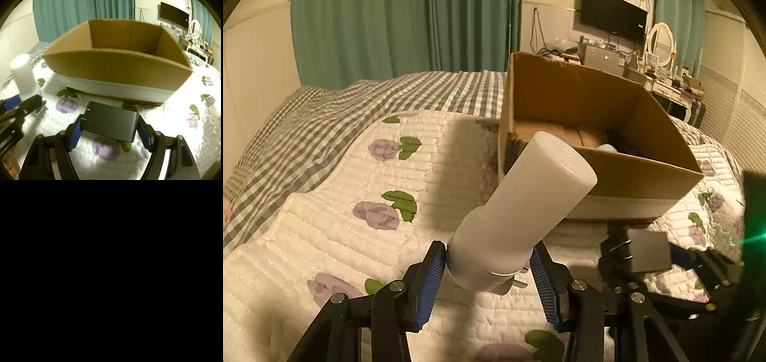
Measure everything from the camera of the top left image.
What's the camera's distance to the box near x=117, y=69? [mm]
90 millimeters
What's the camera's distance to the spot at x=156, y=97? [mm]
120 millimeters
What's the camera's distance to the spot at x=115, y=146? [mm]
116 millimeters
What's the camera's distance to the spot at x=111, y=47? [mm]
252 millimeters
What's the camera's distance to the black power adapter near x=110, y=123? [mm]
90 millimeters
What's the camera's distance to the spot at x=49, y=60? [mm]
98 millimeters
